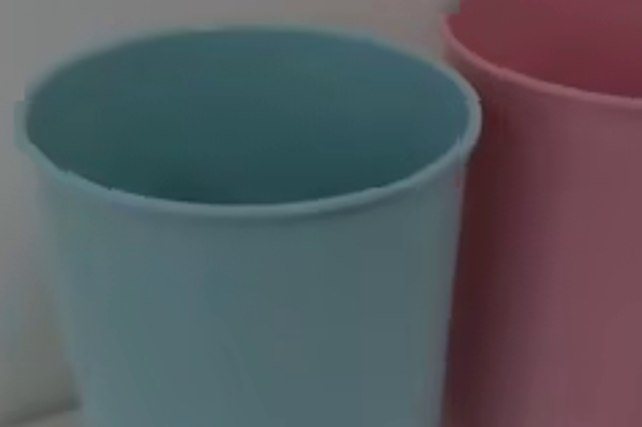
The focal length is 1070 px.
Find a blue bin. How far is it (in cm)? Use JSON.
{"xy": [254, 292], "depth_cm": 33.6}
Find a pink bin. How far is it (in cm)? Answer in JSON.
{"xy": [621, 183], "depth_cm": 41.9}
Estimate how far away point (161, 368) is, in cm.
35.8
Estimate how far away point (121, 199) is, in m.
0.321
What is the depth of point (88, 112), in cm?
42.0
